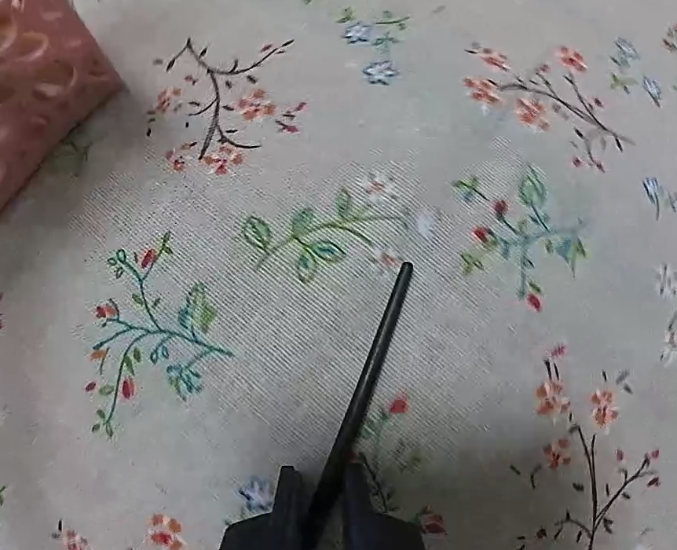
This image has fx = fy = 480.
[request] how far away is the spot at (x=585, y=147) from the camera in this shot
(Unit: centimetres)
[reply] 14.7 centimetres
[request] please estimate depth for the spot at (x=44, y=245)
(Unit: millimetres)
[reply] 138 millimetres
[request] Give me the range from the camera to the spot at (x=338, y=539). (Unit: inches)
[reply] 4.7 inches
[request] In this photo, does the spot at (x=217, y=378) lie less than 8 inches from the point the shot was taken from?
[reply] yes
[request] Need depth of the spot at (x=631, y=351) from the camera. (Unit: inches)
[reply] 5.2 inches
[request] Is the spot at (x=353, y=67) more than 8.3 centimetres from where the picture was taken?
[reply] yes
